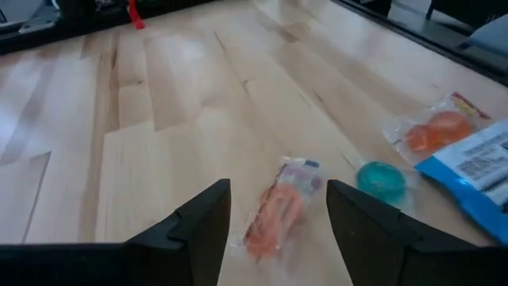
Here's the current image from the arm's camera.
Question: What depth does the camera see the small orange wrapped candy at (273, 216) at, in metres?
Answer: 0.150 metres from the camera.

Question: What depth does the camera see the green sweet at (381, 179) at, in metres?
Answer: 0.148 metres from the camera.

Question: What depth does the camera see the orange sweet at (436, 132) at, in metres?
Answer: 0.172 metres from the camera.

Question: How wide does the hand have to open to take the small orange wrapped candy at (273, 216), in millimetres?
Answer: Something like 27 millimetres.

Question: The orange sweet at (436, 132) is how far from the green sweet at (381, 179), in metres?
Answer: About 0.061 metres apart.

